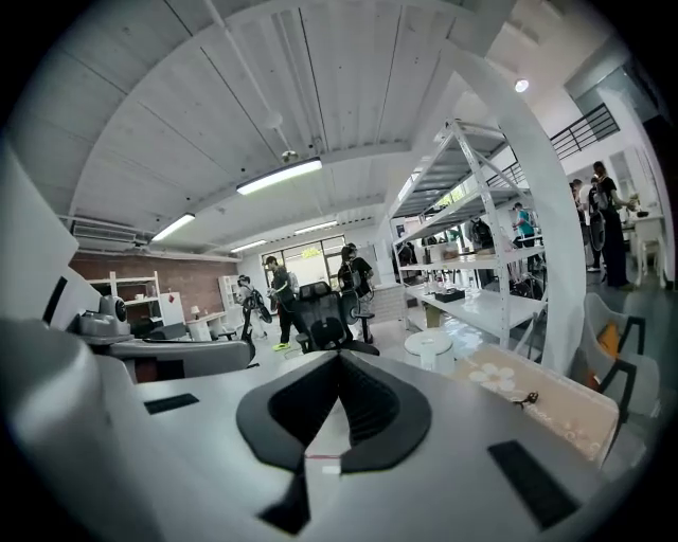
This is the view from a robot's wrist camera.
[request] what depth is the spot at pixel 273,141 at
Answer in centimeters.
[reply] Roughly 152.9 centimeters.
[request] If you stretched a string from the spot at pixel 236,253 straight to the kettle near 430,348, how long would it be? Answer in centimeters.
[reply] Straight line: 542.6 centimeters.
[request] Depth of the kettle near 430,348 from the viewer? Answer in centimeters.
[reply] Depth: 34.7 centimeters.
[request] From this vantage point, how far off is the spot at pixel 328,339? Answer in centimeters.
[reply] Looks like 150.2 centimeters.
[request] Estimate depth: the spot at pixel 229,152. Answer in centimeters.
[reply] Somewhere near 145.5 centimeters.
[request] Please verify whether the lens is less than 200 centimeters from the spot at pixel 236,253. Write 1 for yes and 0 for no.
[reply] 0
